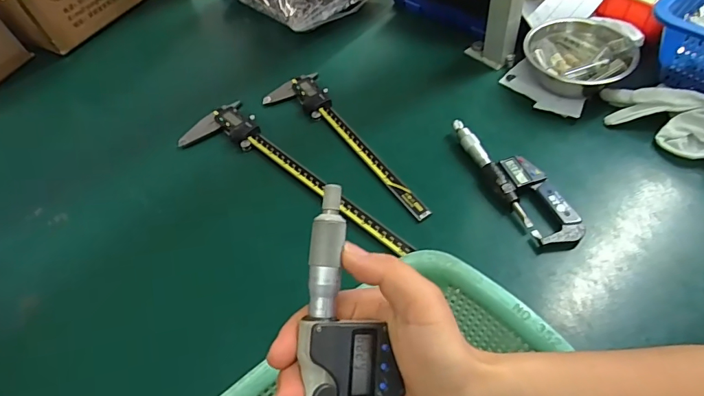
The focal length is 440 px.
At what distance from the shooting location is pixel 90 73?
2.400ft

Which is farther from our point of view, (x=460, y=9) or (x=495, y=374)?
(x=460, y=9)

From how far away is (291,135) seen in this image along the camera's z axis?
55.3 cm

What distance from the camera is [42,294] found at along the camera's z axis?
46.2 centimetres

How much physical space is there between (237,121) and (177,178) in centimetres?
9.8

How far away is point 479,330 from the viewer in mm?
339

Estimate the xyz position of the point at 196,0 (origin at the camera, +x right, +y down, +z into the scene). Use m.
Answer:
(-0.297, -0.382, 0.873)

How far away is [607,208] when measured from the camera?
43.1 cm

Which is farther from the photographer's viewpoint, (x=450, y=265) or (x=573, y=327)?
(x=573, y=327)

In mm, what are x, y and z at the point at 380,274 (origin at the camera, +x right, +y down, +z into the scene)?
(15, 39, 223)

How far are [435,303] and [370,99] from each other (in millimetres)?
407

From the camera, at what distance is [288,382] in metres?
0.22

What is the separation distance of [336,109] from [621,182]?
34.7 cm

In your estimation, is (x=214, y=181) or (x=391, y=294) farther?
(x=214, y=181)

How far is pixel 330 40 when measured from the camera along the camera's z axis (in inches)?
26.39

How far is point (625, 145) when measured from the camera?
478mm

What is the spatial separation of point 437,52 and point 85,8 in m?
0.55

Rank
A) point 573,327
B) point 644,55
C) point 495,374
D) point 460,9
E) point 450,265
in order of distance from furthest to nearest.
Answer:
point 460,9 → point 644,55 → point 573,327 → point 450,265 → point 495,374

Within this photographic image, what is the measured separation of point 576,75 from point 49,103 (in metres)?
0.75

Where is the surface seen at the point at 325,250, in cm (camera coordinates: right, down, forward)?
(-1.3, 2.8, 23.2)

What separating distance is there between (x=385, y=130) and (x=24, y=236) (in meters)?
0.42

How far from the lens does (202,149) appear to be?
56.0cm

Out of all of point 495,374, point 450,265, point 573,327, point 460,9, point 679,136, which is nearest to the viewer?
point 495,374
